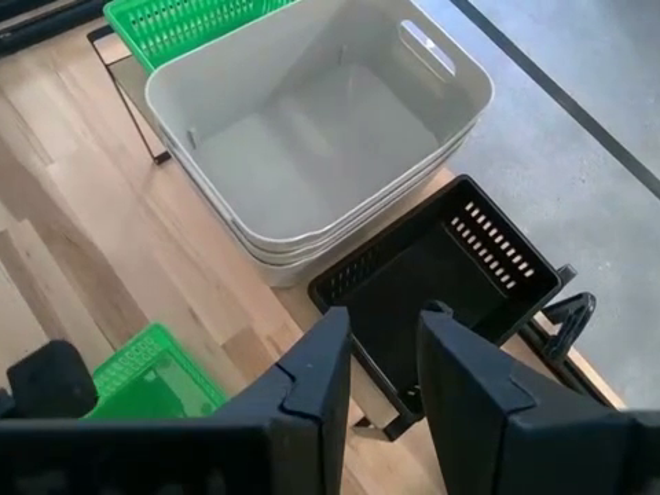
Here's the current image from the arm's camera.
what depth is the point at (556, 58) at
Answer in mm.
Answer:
1819 mm.
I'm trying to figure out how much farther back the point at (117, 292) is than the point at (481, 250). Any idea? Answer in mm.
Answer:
128 mm.
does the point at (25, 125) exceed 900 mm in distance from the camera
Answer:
No.
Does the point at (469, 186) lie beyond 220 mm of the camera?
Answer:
Yes.
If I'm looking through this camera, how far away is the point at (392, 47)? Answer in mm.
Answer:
355 mm.
